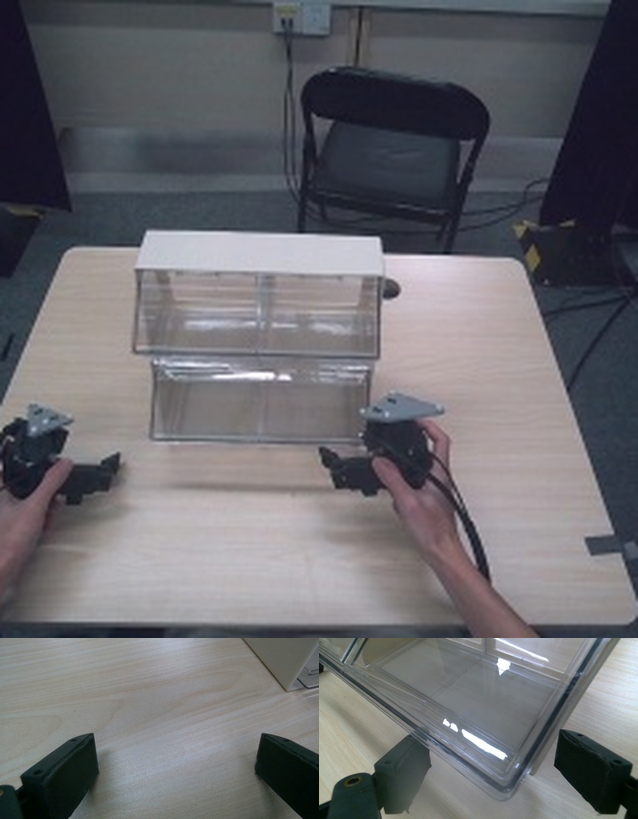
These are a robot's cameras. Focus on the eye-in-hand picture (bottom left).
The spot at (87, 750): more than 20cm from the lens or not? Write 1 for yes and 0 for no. 0
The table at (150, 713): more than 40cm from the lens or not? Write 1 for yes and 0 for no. 0
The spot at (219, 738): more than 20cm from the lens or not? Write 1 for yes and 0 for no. 0
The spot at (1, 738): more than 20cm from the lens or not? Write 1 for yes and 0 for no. 0
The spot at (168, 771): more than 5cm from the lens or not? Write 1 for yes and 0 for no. 1
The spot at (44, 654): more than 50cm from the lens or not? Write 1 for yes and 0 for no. 0
